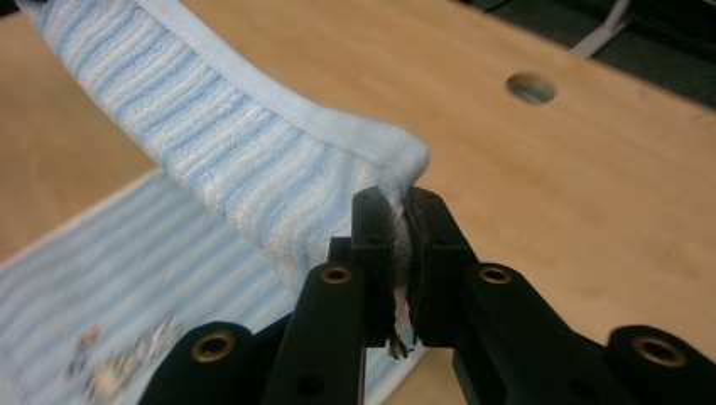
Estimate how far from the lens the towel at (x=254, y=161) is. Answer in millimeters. 134 millimeters
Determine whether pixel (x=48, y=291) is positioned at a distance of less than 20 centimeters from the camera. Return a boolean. false
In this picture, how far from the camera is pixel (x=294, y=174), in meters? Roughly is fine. 0.13 meters
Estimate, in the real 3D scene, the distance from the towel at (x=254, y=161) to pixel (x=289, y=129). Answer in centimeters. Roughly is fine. 2 centimeters
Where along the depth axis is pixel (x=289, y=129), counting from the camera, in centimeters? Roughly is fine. 14 centimeters
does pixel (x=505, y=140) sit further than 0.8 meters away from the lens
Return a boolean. false
